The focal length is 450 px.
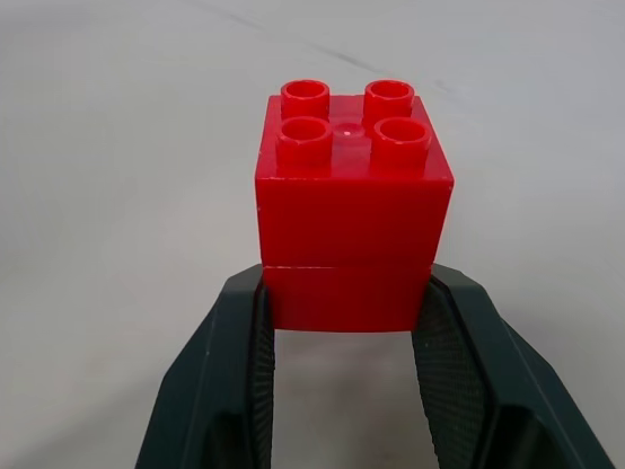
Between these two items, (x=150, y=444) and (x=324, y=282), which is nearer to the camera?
(x=150, y=444)

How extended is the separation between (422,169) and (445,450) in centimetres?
4.6

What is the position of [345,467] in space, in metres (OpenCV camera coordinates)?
(0.006, 0.042, 0.080)

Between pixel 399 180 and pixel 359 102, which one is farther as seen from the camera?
pixel 359 102

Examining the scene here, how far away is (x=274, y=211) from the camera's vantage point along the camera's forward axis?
74 millimetres

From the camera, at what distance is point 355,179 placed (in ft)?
0.23

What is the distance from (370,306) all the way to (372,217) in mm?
19

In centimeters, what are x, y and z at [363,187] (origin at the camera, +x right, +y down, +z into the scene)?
(0.8, -0.8, 7.2)

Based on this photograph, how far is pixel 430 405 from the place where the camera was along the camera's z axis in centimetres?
7.8

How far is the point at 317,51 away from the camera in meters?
0.24

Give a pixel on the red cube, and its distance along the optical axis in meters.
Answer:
[352, 220], 0.075 meters

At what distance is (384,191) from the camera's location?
7.2 centimetres

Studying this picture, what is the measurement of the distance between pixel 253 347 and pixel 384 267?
28 mm

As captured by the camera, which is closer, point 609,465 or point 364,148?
point 609,465

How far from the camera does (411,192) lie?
0.236ft

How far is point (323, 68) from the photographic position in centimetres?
22.6

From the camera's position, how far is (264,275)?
0.08 meters
